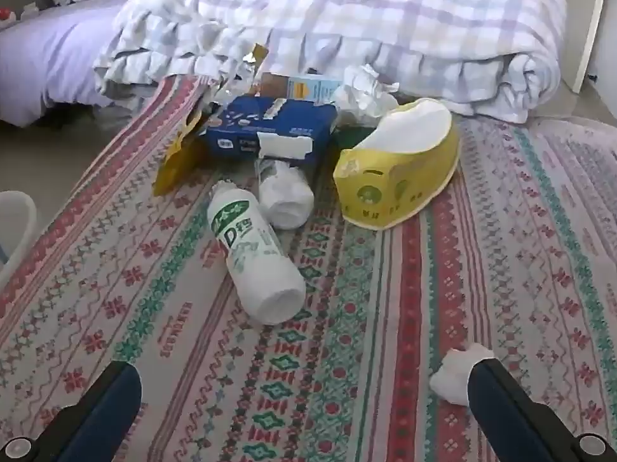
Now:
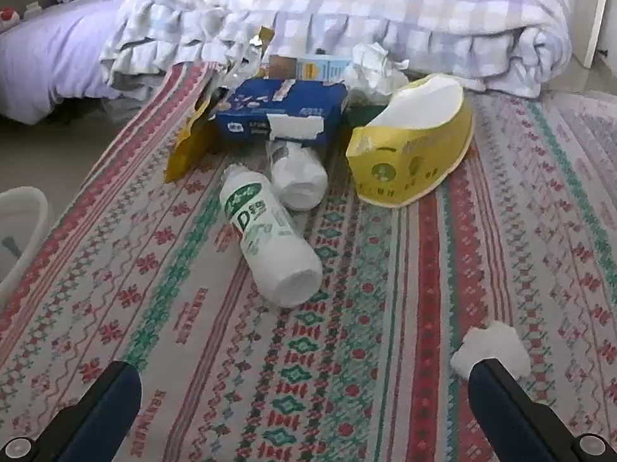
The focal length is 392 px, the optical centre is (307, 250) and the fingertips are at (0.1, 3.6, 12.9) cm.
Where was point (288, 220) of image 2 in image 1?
[274, 239]
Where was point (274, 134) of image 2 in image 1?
[263, 153]
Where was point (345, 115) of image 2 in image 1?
[334, 136]
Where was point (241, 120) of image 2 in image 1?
[231, 137]
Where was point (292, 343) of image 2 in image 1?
[274, 360]
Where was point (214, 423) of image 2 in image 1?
[195, 436]
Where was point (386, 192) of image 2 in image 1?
[370, 214]
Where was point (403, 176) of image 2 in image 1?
[388, 199]
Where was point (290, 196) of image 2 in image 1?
[277, 215]
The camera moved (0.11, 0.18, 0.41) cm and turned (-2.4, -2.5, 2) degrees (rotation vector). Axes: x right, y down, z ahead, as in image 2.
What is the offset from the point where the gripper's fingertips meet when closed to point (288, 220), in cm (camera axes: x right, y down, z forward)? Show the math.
Same point in image 1: (274, 239)
Lens distortion: small
Corrected for the turn = (274, 239) rotated by (2.4, 2.5, -2) degrees = (290, 223)
Shift in y = 223 − 220 = 3 px, too small to triangulate
Estimated depth ≈ 23.0 cm
Right of the camera = (x − centre x) × depth ÷ focal length = (288 − 307) × 23.0 ÷ 392 = -1.1 cm
Down from the camera = (y − centre y) × depth ÷ focal length = (220 − 250) × 23.0 ÷ 392 = -1.8 cm
From the fingertips = (right, down, depth) − fingertips = (-1.1, -1.8, 23.0) − (0.1, 3.6, 12.9) = (-1.2, -5.4, 10.1) cm
Between the fingers? no
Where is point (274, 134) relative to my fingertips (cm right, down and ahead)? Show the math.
Same point in image 1: (263, 153)
Lens distortion: small
Corrected for the turn = (263, 153) rotated by (2.4, 2.5, -2) degrees = (276, 137)
Shift in y = 137 − 134 = 3 px, too small to triangulate
Estimated depth ≈ 28.2 cm
Right of the camera ≈ -2.4 cm
Down from the camera ≈ -8.6 cm
From the fingertips = (right, down, depth) − fingertips = (-2.4, -8.6, 28.2) − (0.1, 3.6, 12.9) = (-2.5, -12.2, 15.3) cm
Between the fingers? no
